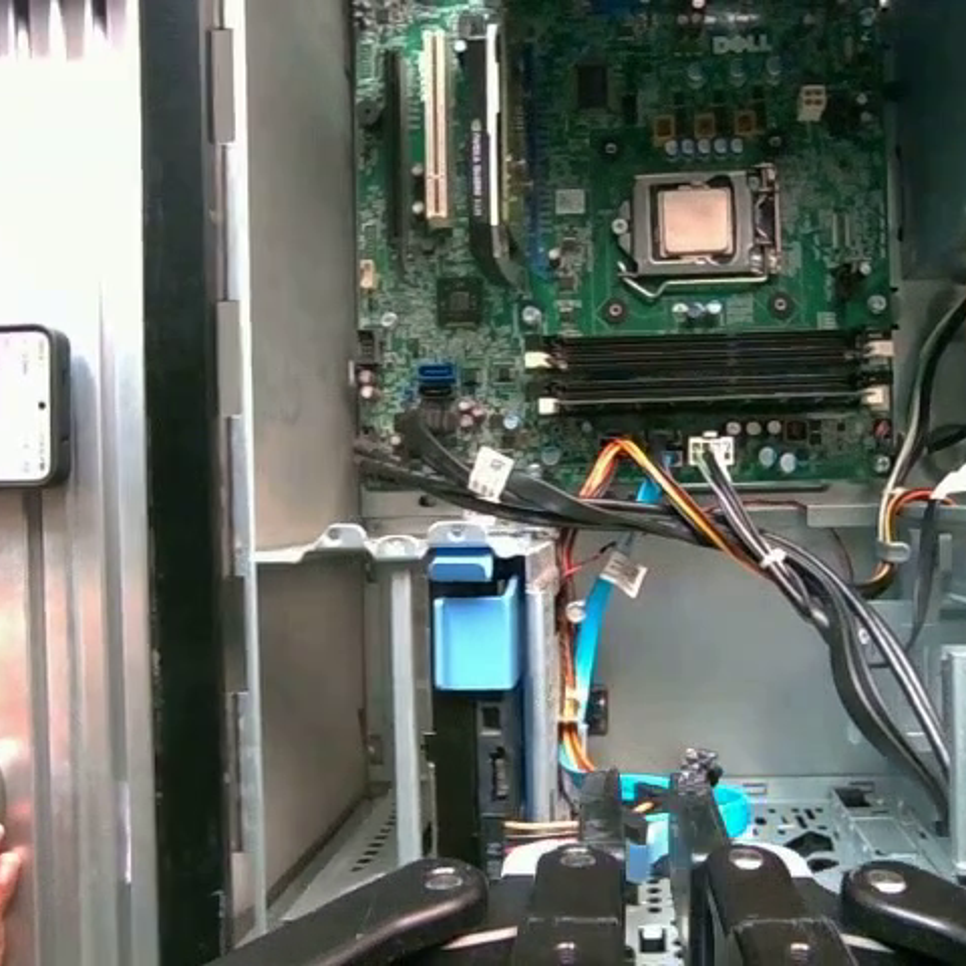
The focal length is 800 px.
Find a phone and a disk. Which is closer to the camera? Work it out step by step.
Phone: at (5, 401), depth ≈ 38.2 cm
Disk: at (490, 747), depth ≈ 23.0 cm
Compare the depths: 23.0 < 38.2
Closer to the camera: disk
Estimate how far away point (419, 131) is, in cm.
36.5
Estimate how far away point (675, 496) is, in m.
0.313
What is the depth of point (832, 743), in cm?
37.9
